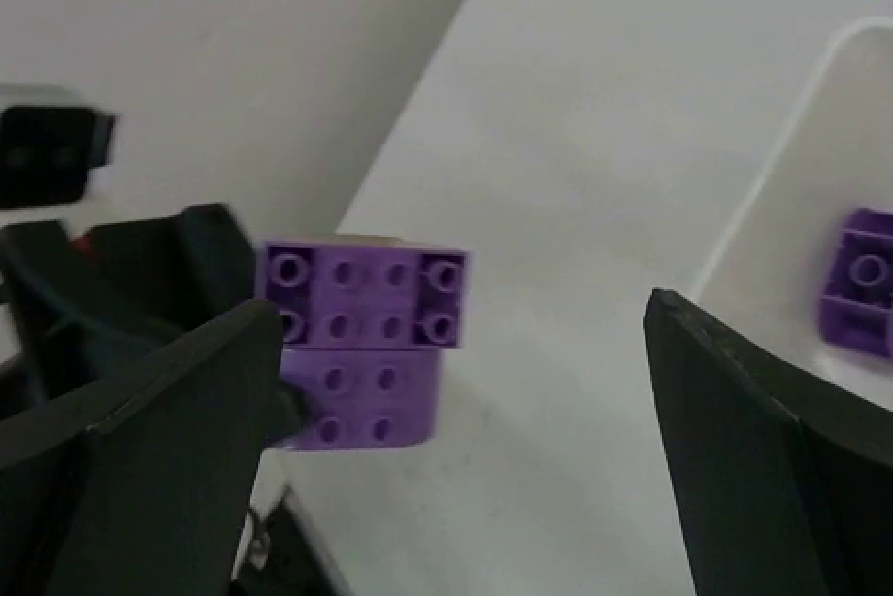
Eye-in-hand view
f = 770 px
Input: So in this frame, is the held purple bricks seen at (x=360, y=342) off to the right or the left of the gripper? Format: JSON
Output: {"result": "left"}
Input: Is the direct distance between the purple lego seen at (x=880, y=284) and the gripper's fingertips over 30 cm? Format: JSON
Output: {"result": false}
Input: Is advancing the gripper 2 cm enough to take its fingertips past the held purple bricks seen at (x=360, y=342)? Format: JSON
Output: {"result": false}
